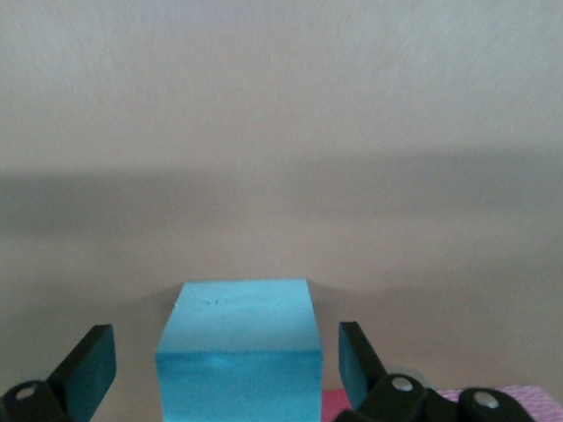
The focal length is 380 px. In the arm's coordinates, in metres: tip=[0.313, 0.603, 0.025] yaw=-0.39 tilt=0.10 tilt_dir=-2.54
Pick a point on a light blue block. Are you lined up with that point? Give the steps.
Light blue block: pixel (237, 344)
Where the gripper would land: (228, 327)
Gap right in the picture ≈ 0.007 m
Gap up in the picture ≈ 0.009 m, after correcting for the viewing angle (in raw pixels, the point is below the landing spot)
Picture right, in the arm's axes = (cos(yaw), sin(yaw)) = (cos(-0.39), sin(-0.39)) = (0.925, -0.380)
Picture up, in the arm's axes = (-sin(yaw), cos(yaw)) = (0.380, 0.925)
Move = gap right × picture right + gap up × picture up = 0.007 × (0.925, -0.380) + 0.009 × (0.380, 0.925) = (0.010, 0.006) m
Target = tip + move = (0.313, 0.603) + (0.010, 0.006) = (0.323, 0.609) m
Distance to move = √(0.010² + 0.006²) = 0.012 m
Lined up (within 0.02 m)? 0.012 < 0.02, so yes
